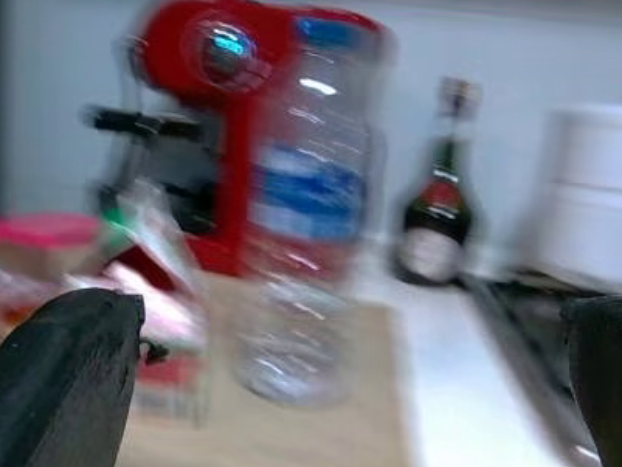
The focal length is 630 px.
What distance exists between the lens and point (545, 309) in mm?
583

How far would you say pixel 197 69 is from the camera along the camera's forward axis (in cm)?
62.3

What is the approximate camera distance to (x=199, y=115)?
2.258 feet

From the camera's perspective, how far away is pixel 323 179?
1.093 feet

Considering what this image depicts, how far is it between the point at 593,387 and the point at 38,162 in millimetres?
904

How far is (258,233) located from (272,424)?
104 mm

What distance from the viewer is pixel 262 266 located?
1.157 feet

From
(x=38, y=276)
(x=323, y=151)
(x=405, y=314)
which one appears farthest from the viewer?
(x=405, y=314)

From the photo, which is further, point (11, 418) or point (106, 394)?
point (106, 394)

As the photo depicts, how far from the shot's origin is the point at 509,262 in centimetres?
76.7

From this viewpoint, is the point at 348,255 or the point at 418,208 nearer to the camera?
the point at 348,255

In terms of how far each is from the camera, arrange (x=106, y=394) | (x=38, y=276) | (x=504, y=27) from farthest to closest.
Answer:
1. (x=504, y=27)
2. (x=38, y=276)
3. (x=106, y=394)

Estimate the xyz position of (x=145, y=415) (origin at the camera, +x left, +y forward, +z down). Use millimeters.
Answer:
(82, 306, 89)

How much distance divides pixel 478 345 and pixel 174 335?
0.282 m

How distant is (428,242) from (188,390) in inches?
16.78

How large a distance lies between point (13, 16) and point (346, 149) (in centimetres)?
73.3

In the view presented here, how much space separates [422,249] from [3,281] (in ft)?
1.519

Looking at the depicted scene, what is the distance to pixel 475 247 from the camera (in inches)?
31.39

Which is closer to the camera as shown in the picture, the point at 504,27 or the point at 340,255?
the point at 340,255

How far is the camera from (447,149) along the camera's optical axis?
0.725m

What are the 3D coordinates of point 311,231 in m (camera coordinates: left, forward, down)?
(0.000, 0.339, -0.001)

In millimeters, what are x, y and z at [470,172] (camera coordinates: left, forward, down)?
(-206, 813, -77)

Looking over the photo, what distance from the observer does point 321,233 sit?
34.1cm
